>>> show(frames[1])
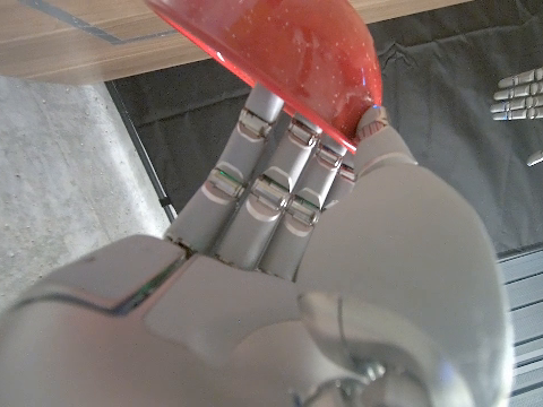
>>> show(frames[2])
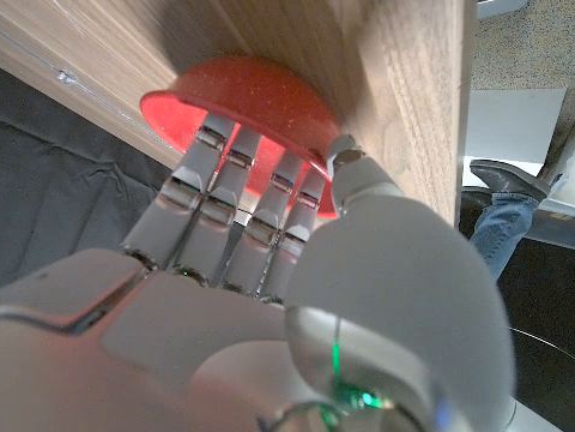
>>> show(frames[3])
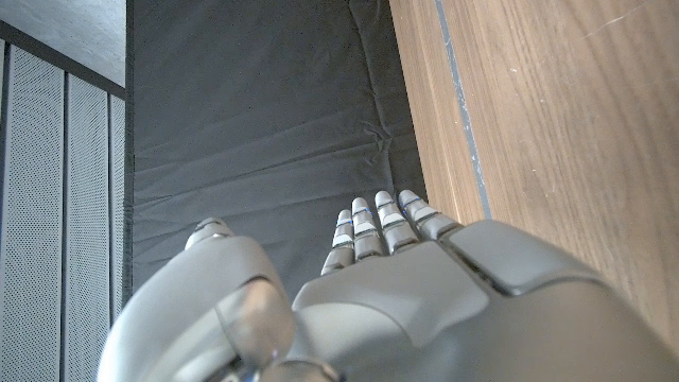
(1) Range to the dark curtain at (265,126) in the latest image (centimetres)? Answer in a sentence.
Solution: Relative to the camera, the dark curtain at (265,126) in the latest image sits at a depth of 66.4 centimeters.
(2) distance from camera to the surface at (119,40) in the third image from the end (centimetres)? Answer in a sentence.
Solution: The z-distance from the camera to the surface at (119,40) in the third image from the end is 44.2 centimeters.
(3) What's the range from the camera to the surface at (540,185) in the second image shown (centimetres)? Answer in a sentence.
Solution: As far as I can tell, the surface at (540,185) in the second image shown is 116.2 centimeters from the camera.
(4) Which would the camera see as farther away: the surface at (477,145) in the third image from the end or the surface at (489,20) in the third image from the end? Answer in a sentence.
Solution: Between the surface at (477,145) in the third image from the end and the surface at (489,20) in the third image from the end, the more distant from the lens is the surface at (477,145) in the third image from the end.
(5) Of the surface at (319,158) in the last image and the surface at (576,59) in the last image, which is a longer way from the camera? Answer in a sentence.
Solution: Ranking the surface at (319,158) in the last image and the surface at (576,59) in the last image by depth, the farther comes out as the surface at (319,158) in the last image.
